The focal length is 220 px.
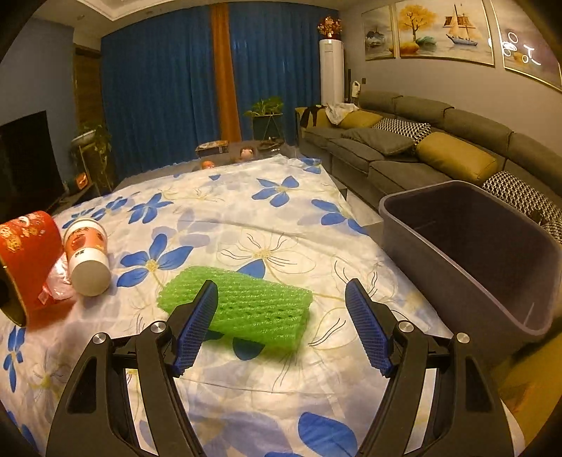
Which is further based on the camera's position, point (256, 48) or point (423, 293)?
point (256, 48)

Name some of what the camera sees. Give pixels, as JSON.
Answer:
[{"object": "grey bin", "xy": [471, 253]}, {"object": "green foam net", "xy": [239, 306]}]

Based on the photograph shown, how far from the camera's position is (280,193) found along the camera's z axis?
35.6 centimetres

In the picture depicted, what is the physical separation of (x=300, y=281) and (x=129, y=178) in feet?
11.272

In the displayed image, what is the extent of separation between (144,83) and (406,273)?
340.7cm

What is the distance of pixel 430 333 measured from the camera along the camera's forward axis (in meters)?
0.135

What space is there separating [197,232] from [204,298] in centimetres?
19.5

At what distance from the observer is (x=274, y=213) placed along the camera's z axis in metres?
0.305

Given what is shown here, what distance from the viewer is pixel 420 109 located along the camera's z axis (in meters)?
1.450

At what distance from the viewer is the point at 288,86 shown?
8.676ft

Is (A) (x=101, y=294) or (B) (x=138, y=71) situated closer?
(A) (x=101, y=294)

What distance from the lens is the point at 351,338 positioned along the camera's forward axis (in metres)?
0.148

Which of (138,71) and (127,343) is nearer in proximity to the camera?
(127,343)

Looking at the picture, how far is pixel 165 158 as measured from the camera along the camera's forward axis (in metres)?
2.732

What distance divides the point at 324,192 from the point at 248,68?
300.5 centimetres

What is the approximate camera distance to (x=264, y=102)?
117.8cm

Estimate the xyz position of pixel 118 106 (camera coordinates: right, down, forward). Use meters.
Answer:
(-2.276, -1.753, 2.066)

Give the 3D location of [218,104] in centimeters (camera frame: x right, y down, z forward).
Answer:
(-83.8, -173.3, 255.6)
